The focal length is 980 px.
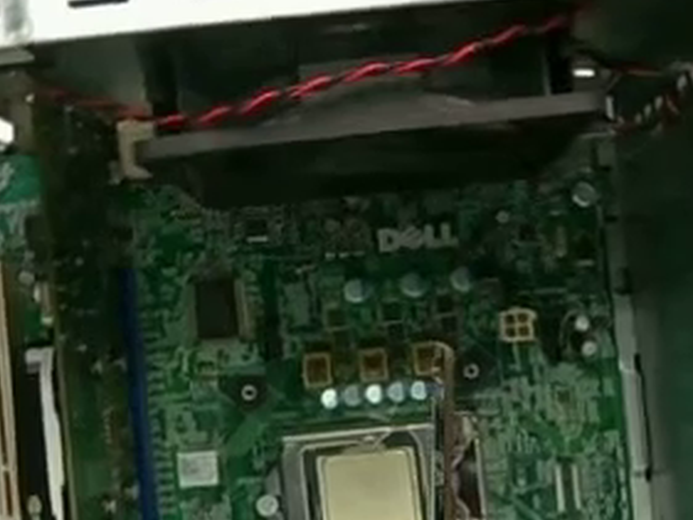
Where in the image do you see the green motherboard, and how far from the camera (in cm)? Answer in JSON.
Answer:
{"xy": [220, 422], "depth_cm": 32.8}

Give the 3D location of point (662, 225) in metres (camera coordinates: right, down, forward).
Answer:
(0.094, -0.010, 0.288)

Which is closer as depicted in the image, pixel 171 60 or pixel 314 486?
pixel 171 60

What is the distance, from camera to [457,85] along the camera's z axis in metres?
0.188

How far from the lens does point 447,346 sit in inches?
12.84

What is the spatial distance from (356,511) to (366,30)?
7.16 inches

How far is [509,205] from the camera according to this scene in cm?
32.9

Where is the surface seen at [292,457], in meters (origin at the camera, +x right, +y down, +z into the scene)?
(-0.018, 0.065, 0.322)

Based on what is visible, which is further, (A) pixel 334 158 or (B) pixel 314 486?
(B) pixel 314 486

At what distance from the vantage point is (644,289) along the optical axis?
1.032 ft

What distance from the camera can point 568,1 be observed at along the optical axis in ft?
0.609

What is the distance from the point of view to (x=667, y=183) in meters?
0.279

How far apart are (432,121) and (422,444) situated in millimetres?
159

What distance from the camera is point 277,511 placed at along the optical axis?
0.322 metres

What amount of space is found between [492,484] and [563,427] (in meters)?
0.031

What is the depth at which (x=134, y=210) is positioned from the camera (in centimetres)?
33.4

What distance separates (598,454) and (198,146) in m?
0.195

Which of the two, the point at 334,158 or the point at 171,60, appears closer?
the point at 171,60
